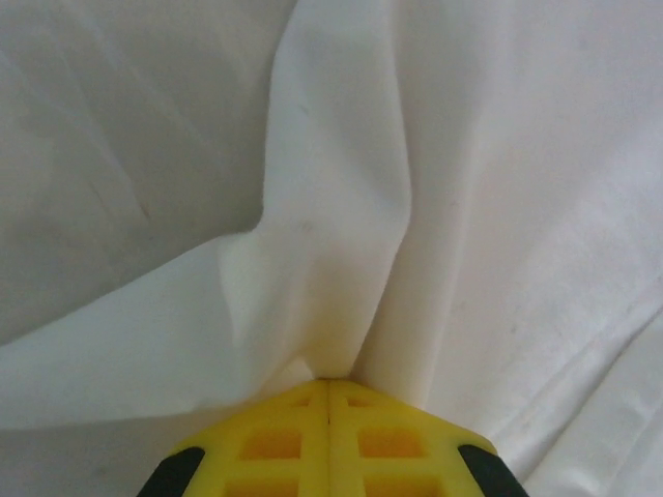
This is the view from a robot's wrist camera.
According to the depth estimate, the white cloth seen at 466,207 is 4 in from the camera.
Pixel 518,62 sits 3 in from the camera.
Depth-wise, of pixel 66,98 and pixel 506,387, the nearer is pixel 66,98.
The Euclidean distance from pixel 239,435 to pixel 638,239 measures 5 in.
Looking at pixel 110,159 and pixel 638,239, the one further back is pixel 638,239.
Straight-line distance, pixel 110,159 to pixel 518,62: 3 in.
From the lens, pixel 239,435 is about 3 in away.
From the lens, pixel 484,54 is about 3 in away.
